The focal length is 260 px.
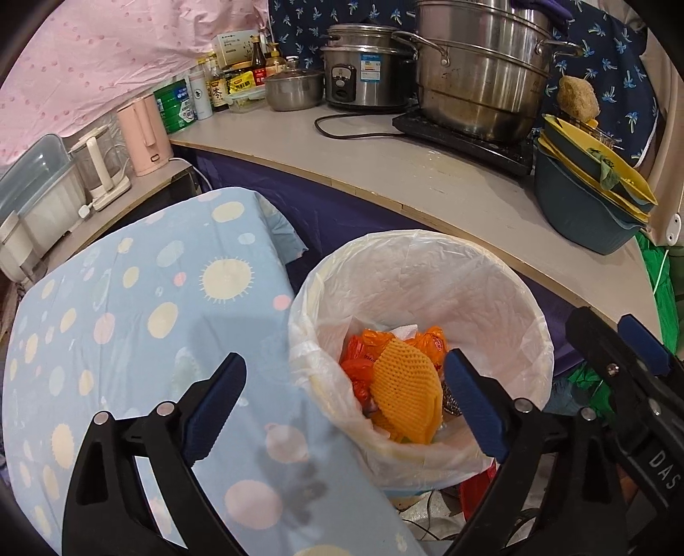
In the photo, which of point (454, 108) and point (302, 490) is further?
point (454, 108)

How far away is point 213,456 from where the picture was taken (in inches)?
6.53

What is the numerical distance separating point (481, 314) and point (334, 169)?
300 mm

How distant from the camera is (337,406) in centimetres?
18.0

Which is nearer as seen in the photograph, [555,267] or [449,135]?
[555,267]

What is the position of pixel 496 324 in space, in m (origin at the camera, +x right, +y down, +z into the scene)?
(0.193, 0.059, 0.289)

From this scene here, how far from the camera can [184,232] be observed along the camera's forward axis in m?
0.34

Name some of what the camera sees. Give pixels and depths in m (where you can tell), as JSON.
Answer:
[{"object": "orange foam net", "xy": [406, 397]}, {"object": "light blue spotted cloth", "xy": [128, 324], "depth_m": 0.240}, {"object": "clear liner", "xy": [427, 256]}, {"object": "red plastic bag", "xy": [357, 377]}]

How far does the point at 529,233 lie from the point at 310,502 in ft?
1.28

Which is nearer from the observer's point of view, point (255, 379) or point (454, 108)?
point (255, 379)

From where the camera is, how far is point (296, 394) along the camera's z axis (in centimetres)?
21.1

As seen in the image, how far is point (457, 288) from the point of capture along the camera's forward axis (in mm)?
326

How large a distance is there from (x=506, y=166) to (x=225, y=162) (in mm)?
680

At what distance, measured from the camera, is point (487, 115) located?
34.6 centimetres

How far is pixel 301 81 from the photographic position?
57.8cm

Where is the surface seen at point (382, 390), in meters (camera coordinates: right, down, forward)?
(0.045, 0.129, 0.280)

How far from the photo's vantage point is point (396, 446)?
15.8cm

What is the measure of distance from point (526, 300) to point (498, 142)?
0.34 m
